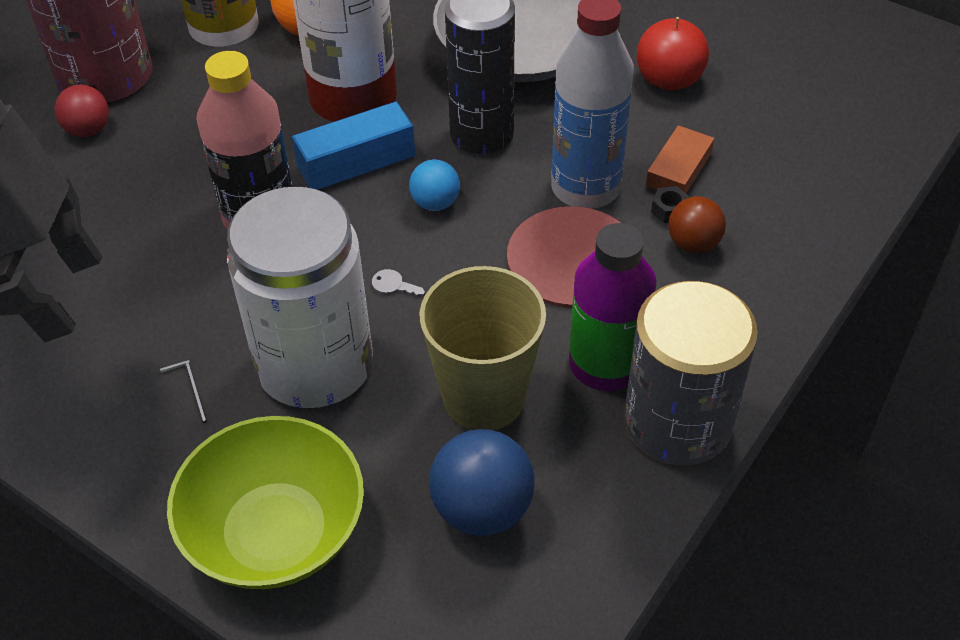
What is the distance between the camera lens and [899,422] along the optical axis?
1673 mm

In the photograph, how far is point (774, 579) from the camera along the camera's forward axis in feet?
5.013

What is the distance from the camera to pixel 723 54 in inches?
43.05

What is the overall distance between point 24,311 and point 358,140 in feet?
1.121

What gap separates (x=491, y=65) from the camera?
0.940 metres

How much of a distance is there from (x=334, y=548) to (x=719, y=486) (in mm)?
257

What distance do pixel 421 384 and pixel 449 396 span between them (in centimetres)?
5.4

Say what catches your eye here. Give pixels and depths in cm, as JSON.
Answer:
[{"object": "block", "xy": [354, 146], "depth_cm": 97.6}]

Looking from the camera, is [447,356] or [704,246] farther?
[704,246]

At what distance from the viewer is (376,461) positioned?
83.0 centimetres

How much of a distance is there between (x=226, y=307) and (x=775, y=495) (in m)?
0.925

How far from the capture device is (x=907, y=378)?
171.9 centimetres

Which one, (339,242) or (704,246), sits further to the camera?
(704,246)

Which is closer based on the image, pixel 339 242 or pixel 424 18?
pixel 339 242

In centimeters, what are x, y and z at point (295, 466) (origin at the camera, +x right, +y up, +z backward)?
(-12.2, -9.7, -81.3)

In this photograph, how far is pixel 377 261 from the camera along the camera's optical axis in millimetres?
944

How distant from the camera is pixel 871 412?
1564 millimetres

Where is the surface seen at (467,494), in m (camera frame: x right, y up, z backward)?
(-0.008, -0.106, -0.748)
